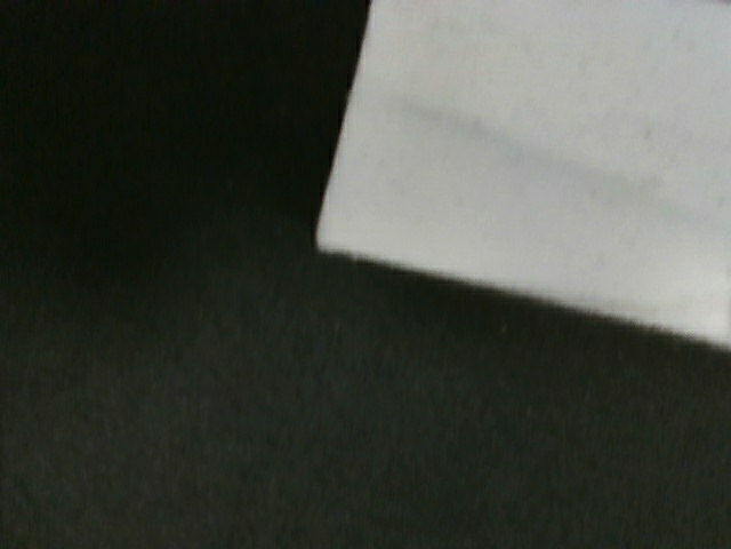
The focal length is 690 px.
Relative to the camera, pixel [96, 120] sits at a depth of 5.2 inches.
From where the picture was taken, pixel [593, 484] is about 5.2 inches away.
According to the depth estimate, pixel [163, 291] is 5.2 inches from the camera.
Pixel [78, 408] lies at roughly 5.3 inches from the camera.
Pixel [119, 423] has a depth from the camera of 5.3 inches.
